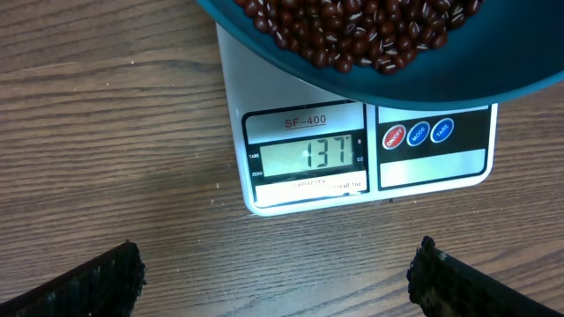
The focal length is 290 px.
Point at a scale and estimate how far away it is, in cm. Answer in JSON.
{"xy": [333, 151], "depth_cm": 16.3}
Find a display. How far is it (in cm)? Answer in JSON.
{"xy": [306, 155], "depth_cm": 16.2}
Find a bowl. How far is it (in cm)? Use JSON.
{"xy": [498, 62], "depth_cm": 10.2}
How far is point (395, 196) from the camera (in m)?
0.173
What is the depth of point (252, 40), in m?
0.071
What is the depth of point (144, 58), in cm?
16.5
